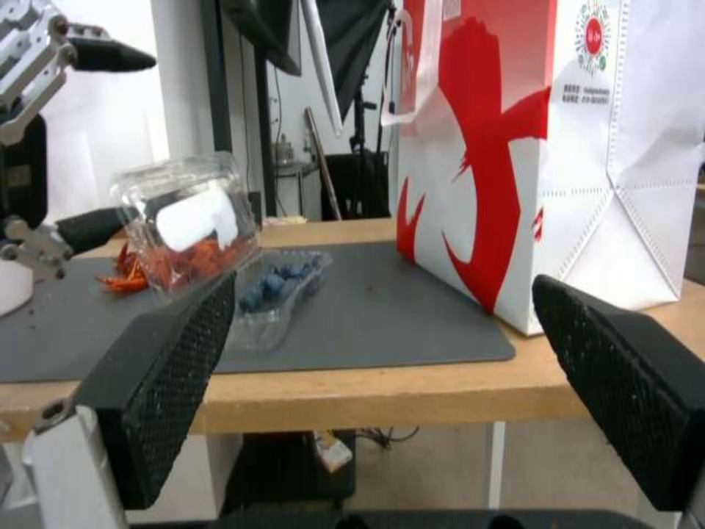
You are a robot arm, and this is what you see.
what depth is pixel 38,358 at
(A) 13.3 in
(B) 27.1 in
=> (A) 13.3 in
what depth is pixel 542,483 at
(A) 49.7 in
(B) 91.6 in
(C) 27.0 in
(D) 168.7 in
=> (A) 49.7 in
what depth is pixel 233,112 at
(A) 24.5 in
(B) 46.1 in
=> (B) 46.1 in
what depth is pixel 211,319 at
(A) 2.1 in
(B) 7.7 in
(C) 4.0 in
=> (C) 4.0 in
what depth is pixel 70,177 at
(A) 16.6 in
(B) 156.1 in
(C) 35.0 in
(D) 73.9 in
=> (C) 35.0 in
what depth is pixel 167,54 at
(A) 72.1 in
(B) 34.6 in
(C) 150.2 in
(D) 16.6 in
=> (B) 34.6 in
